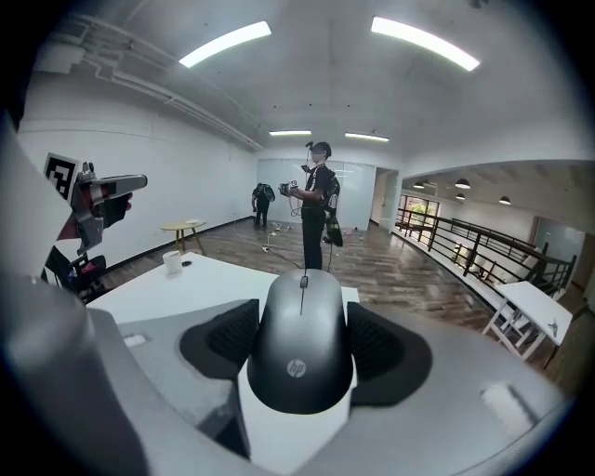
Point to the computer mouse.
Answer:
(299, 358)

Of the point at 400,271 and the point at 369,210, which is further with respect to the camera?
the point at 369,210

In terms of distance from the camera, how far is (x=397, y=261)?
7.462 ft

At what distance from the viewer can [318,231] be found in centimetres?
153.3

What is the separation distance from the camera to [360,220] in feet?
14.457

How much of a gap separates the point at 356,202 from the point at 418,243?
7.172ft

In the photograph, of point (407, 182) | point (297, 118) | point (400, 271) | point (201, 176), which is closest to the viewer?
point (400, 271)

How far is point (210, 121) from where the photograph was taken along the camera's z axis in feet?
6.498

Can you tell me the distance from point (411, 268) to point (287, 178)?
13.522 ft

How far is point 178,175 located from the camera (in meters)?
2.009

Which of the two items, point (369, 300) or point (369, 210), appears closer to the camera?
point (369, 300)

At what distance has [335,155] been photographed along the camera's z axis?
3.956 meters

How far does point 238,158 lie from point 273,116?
156.6 cm

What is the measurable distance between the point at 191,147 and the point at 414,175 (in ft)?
17.896

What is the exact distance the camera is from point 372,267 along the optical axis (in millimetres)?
2076

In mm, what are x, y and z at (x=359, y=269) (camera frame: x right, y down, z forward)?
(823, 495, 2000)

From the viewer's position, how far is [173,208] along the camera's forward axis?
6.781 feet

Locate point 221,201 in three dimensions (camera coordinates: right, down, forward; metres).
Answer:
(-2.149, -0.907, 3.339)
